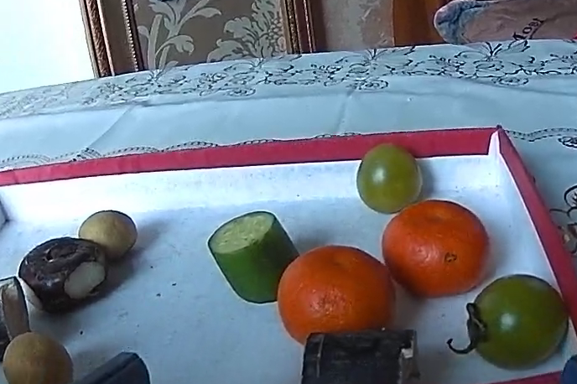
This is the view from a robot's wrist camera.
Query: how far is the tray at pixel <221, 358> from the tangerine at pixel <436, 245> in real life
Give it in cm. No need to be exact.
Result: about 10 centimeters
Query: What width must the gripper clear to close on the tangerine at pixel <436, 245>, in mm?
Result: about 44 millimeters
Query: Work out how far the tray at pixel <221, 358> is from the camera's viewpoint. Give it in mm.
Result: about 237 millimeters
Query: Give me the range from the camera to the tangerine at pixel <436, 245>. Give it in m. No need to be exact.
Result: about 0.25 meters
